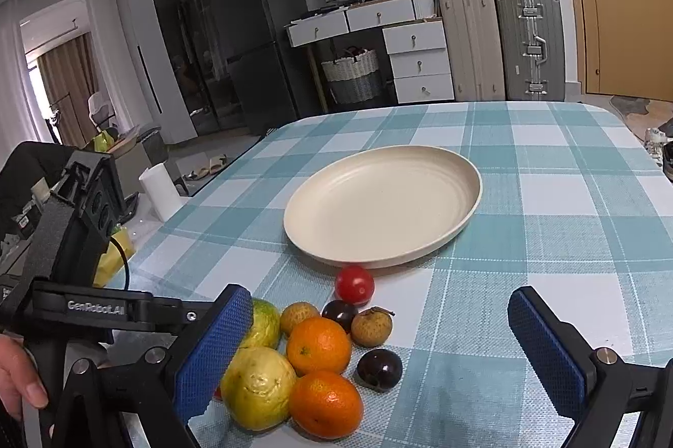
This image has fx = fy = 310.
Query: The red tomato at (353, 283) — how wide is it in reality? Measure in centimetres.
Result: 3.0 centimetres
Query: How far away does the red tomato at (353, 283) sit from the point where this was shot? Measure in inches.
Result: 8.8 inches
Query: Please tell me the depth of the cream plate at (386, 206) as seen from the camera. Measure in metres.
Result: 0.334 metres
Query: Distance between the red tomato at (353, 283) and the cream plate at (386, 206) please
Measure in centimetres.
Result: 12.7 centimetres
